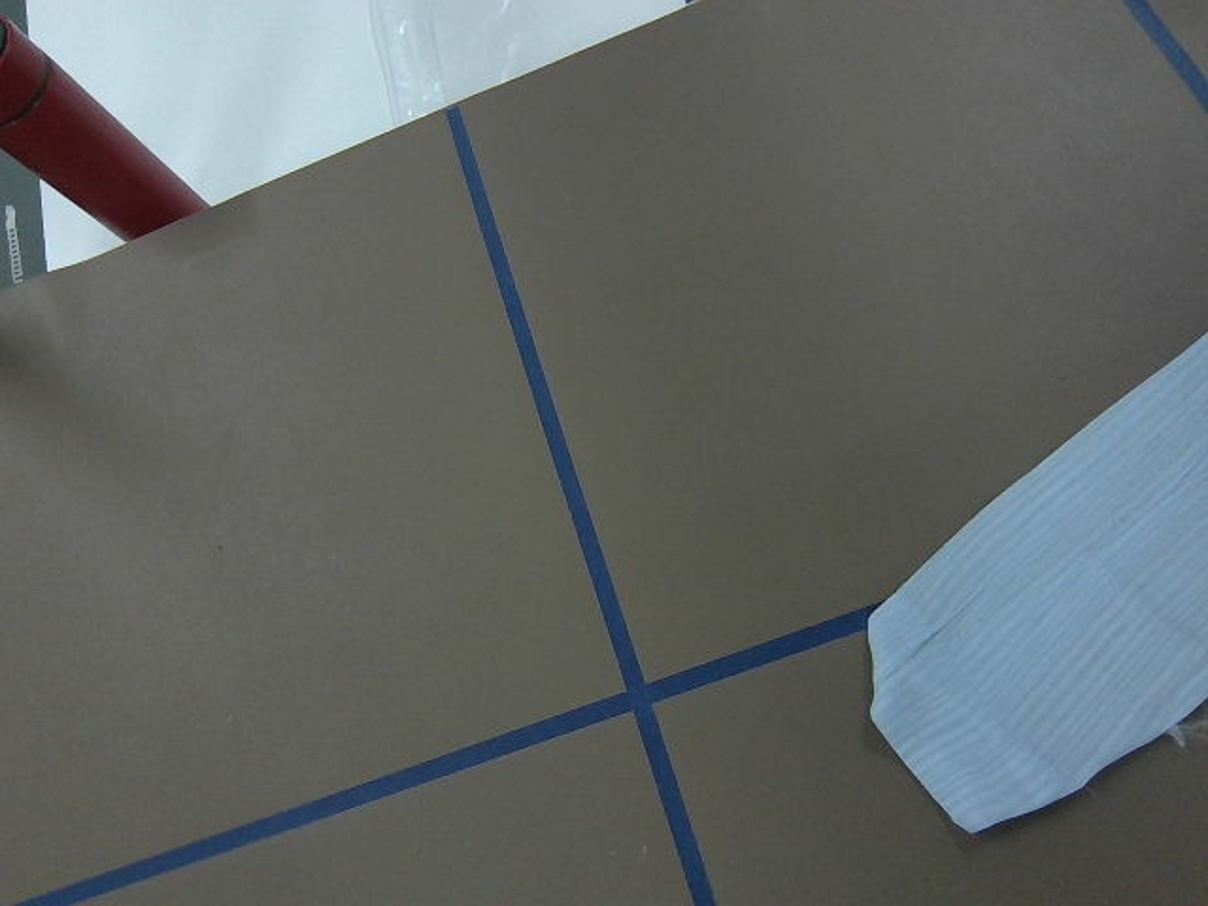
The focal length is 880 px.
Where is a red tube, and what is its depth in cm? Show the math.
Pixel: (57, 131)
Opposite edges: (42, 178), (105, 110)
Size in pixels = √((105 - 42)² + (178 - 110)²) = 93 px
True size ≈ 6.0 cm
Distance from the camera = focal length · true size / size in pixels = 880 · 6.0 / 93 = 56.8 cm
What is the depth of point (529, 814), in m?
0.435
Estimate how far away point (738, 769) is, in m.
0.422
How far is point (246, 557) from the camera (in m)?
0.512
